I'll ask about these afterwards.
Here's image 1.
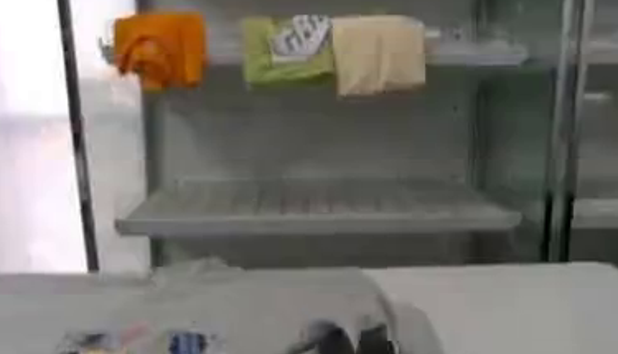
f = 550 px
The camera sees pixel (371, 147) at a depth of 1.55 m.
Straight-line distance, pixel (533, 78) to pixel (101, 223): 1.03 m.
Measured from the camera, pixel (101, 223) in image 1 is 1.31 m away.
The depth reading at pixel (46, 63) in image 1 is 1.76 m.
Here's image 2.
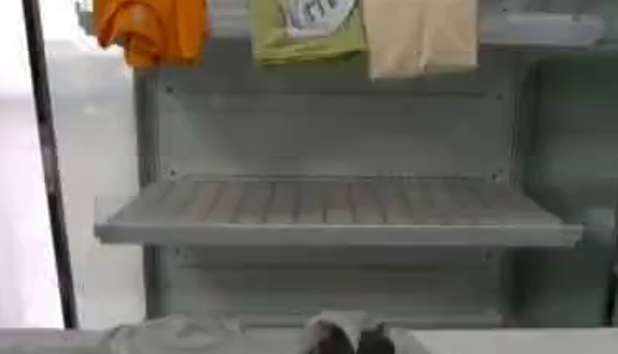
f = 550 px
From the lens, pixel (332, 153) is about 1.35 m away.
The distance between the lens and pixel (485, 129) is 1.32 m.
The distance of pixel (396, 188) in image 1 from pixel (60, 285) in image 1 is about 0.97 m.
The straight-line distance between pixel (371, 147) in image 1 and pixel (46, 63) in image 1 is 1.04 m.
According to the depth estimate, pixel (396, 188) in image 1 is 1.45 m from the camera.
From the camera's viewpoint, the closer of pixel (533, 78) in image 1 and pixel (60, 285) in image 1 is pixel (60, 285) in image 1.
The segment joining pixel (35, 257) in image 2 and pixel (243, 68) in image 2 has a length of 0.90 m.
